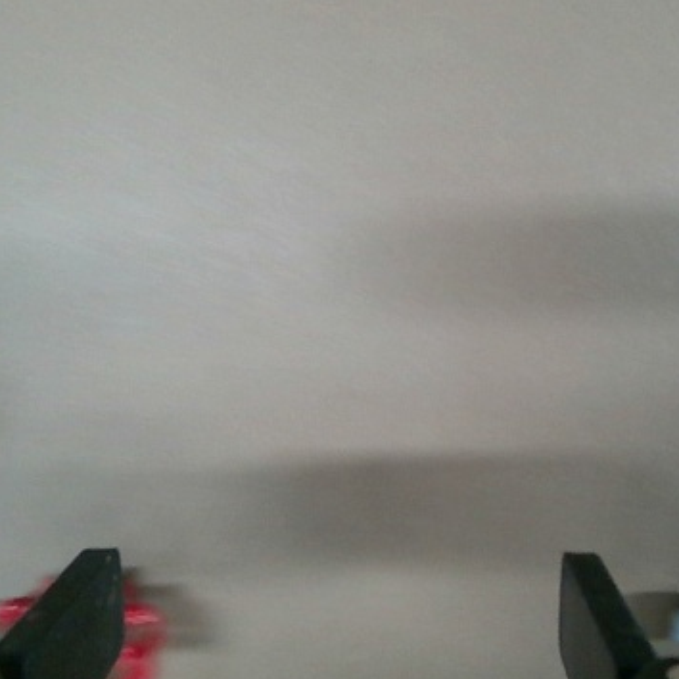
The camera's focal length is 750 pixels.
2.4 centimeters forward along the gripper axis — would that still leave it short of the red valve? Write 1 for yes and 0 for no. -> 1
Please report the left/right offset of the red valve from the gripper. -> left: 6.2 centimeters
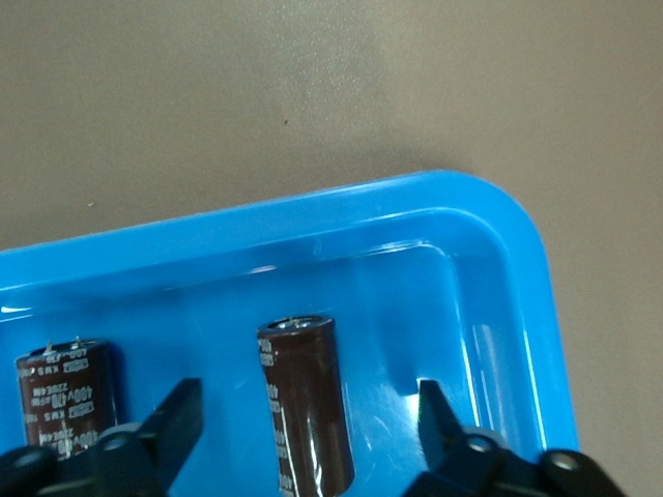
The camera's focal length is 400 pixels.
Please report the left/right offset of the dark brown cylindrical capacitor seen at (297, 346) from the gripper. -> left: 0.2 centimeters
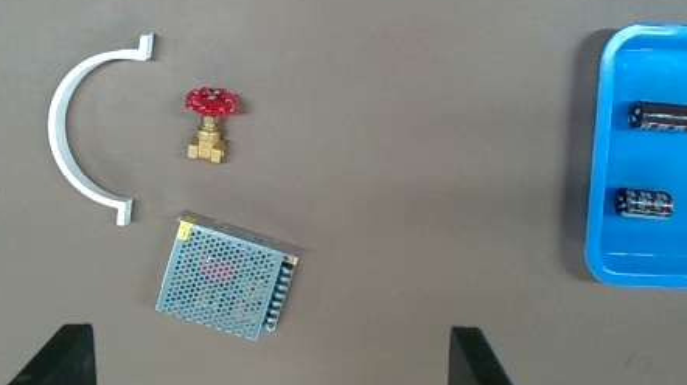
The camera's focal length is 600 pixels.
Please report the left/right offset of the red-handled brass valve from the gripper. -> left: 8.5 centimeters
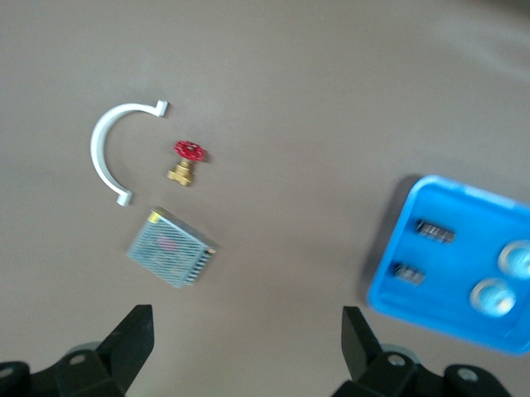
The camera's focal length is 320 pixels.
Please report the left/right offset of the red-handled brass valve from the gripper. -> left: 12.0 centimeters
